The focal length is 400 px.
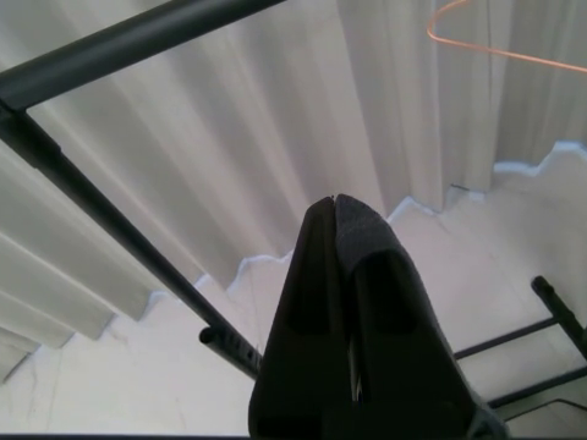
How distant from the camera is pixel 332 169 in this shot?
4.098ft

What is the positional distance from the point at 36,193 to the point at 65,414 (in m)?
0.789

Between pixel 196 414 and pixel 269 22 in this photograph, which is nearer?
pixel 269 22

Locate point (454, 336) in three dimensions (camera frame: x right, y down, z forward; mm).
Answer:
(471, 342, 1149)

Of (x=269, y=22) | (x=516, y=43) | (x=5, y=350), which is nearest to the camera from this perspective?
(x=269, y=22)

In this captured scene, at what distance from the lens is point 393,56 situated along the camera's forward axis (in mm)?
994

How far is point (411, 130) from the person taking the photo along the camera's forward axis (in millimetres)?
1178

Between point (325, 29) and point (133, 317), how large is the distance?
3.893 ft

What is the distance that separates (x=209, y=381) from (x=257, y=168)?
70.2 cm

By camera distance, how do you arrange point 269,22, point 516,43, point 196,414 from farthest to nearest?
point 196,414 → point 516,43 → point 269,22

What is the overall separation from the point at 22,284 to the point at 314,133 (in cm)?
101.2

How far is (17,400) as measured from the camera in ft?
4.718

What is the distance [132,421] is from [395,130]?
1.232 m

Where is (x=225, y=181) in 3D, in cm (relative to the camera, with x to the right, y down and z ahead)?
(-19.6, -11.2, 116.8)

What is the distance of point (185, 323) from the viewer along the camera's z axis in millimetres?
1434

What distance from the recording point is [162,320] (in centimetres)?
146.3

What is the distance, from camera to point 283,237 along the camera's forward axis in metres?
1.420

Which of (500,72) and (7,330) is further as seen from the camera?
(7,330)

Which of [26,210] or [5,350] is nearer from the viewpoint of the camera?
[26,210]

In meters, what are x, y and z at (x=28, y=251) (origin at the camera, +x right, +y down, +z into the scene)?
(-0.751, 0.089, 1.139)

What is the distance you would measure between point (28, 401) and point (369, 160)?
4.763ft

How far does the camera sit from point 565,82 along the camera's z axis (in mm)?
1144

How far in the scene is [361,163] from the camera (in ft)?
4.021
